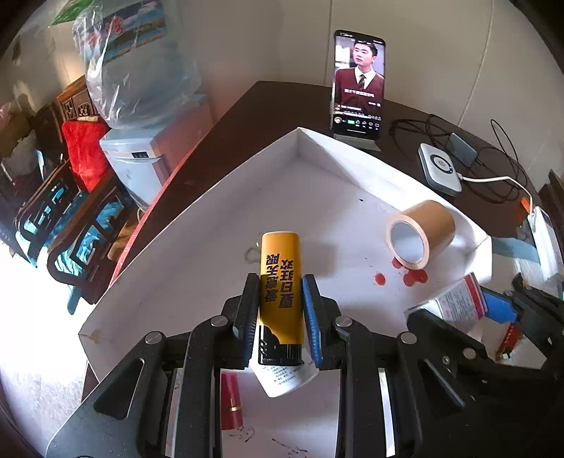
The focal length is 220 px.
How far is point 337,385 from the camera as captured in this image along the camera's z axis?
12.3cm

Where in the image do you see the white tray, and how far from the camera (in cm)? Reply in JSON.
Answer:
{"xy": [219, 197], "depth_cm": 18.3}

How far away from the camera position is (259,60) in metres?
0.425

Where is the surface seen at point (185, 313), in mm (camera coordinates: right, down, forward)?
(-75, 66, 154)

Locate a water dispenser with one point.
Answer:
(140,155)

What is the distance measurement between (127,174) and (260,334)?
61.7 centimetres

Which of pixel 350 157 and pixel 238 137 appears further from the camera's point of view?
pixel 238 137

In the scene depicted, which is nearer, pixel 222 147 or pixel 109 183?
pixel 222 147

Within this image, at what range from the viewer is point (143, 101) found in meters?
0.352

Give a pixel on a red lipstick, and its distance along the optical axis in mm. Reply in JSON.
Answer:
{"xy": [231, 402], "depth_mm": 100}

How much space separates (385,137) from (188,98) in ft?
1.474

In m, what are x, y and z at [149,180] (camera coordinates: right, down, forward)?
(-0.334, -0.129, 0.478)

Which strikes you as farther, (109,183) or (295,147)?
(109,183)

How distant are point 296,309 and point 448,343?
8.4 centimetres

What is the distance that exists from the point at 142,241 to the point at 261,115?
0.267 m

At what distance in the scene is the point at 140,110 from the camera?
0.361 meters

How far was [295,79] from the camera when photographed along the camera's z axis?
0.452m

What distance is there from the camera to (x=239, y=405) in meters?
0.102

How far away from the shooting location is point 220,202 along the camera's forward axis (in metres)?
0.186

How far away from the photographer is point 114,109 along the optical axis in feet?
1.081
